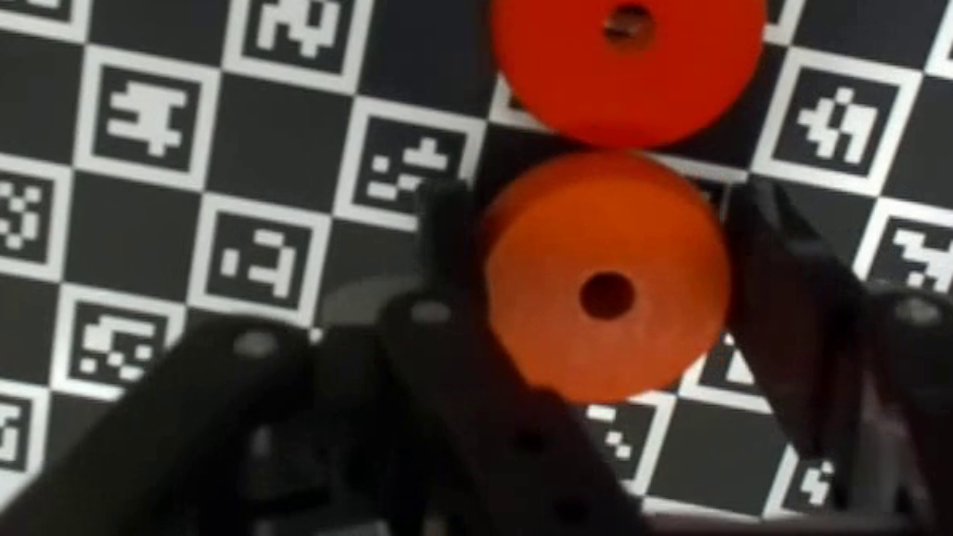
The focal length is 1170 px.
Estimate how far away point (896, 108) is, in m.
0.171
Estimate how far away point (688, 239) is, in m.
0.161
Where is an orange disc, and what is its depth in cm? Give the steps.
Position in the image: (603, 239)
Edge pixels: (589, 152), (624, 398)
Apparent span = √((624 - 589)² + (398 - 152)²) = 248 px
Real span ≈ 3.5 cm
Depth = focal length · real span / apparent span = 1170 · 3.5 / 248 = 16.5 cm
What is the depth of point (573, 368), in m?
0.163
